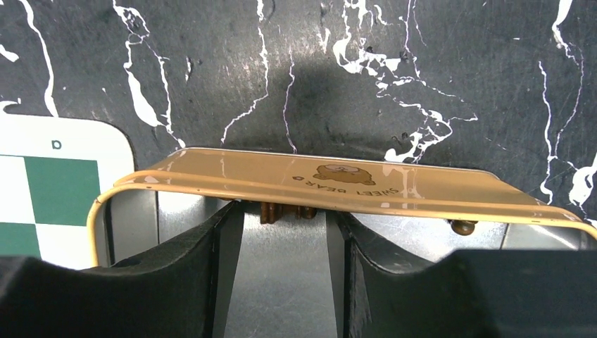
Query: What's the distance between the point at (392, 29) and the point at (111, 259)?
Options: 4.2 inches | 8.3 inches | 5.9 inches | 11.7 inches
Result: 5.9 inches
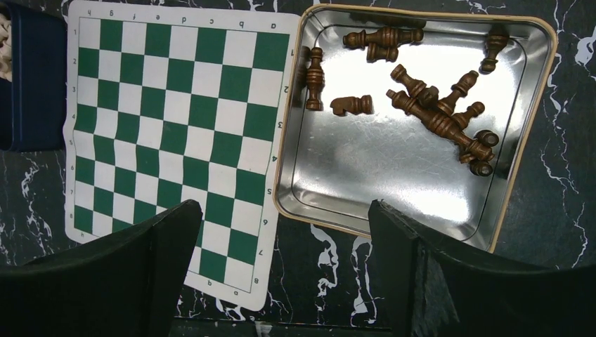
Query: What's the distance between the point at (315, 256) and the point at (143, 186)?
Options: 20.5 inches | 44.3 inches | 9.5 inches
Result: 9.5 inches
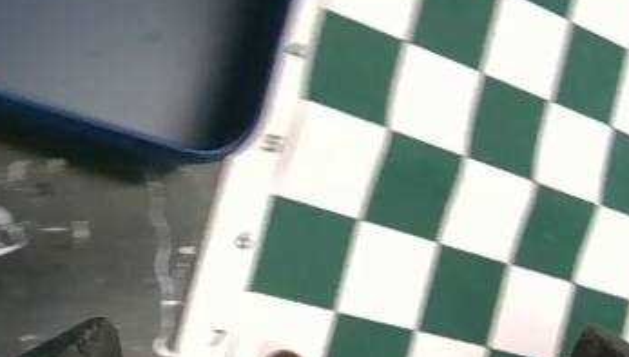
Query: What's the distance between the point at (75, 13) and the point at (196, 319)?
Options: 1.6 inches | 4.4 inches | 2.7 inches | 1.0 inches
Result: 4.4 inches
